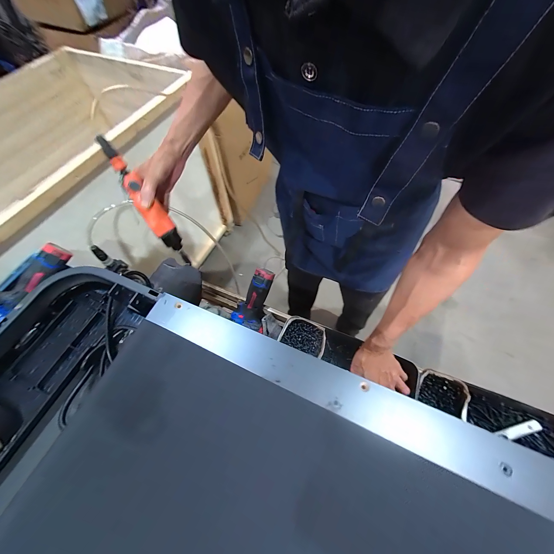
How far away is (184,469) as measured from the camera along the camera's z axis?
0.459 m

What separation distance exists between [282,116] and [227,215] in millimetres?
1212

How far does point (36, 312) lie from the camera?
0.372 m

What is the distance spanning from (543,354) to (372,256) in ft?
4.476

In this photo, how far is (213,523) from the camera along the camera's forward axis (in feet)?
1.445

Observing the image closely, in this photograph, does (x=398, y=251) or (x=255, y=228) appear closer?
(x=398, y=251)

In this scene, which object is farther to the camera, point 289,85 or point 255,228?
point 255,228

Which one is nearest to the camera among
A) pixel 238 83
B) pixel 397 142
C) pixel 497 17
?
pixel 497 17

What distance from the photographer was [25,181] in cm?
103.6

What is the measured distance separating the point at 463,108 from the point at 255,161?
1365 millimetres

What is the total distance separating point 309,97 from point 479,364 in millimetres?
1495

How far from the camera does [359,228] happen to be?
0.472 meters

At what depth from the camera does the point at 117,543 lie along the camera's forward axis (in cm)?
38.9

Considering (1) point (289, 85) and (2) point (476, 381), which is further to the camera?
(2) point (476, 381)

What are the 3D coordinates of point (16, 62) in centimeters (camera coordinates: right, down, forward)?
(-104.0, -85.7, 100.9)

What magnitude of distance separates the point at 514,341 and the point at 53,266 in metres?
1.868

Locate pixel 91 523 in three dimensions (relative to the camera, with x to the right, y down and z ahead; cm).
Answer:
(-27.9, 37.0, 37.9)

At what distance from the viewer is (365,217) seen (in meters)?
0.291

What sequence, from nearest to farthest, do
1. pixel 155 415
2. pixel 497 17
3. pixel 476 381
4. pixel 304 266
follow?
pixel 497 17 → pixel 155 415 → pixel 304 266 → pixel 476 381

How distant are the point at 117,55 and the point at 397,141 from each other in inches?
50.44

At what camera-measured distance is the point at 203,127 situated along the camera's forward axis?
1.725 feet

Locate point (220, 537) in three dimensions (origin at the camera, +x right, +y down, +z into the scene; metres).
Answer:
(-0.097, 0.447, 0.433)

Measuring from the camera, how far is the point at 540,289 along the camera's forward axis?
1.399 meters
